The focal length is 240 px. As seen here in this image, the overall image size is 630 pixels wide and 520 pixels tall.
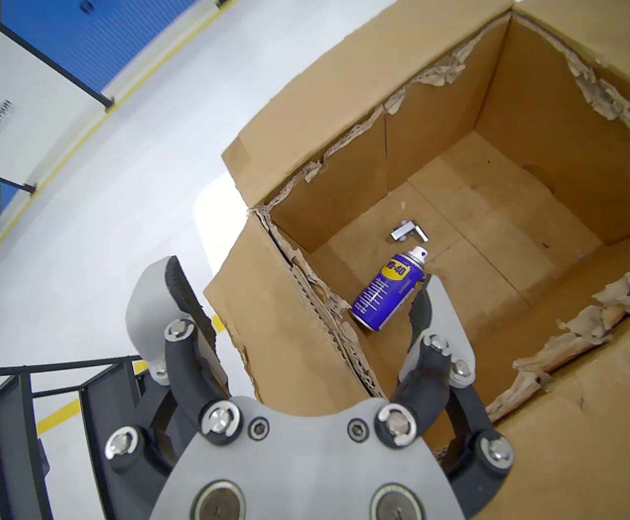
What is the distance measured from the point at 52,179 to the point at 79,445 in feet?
7.818

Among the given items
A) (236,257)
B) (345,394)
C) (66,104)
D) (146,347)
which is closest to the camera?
(146,347)

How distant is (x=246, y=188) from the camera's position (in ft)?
0.776

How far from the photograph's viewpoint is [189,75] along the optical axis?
5.586ft

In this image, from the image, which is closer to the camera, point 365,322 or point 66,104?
point 365,322

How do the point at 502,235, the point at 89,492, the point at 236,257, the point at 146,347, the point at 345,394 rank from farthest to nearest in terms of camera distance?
the point at 89,492
the point at 502,235
the point at 236,257
the point at 345,394
the point at 146,347

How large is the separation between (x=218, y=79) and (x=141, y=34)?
0.974 meters

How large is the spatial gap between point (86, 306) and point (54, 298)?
0.467m

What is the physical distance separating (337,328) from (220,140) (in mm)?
1605

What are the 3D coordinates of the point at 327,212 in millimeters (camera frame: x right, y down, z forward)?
(26, -65, 292)

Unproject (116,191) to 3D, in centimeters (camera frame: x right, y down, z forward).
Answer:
(-142.4, -55.4, 170.5)

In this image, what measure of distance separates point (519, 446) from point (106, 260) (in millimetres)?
2114

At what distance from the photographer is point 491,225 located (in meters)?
0.286

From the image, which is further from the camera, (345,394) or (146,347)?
(345,394)

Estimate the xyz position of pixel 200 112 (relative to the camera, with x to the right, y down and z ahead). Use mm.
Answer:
(-724, -1047, 1566)

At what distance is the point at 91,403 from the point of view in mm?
949

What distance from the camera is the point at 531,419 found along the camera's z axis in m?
0.122

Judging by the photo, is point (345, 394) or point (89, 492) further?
point (89, 492)

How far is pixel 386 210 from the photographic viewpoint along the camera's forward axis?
1.097 ft

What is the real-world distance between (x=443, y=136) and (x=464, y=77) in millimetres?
77

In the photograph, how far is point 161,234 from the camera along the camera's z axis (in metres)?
1.448

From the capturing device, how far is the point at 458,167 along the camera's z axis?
313mm

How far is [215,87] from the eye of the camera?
156.7 centimetres
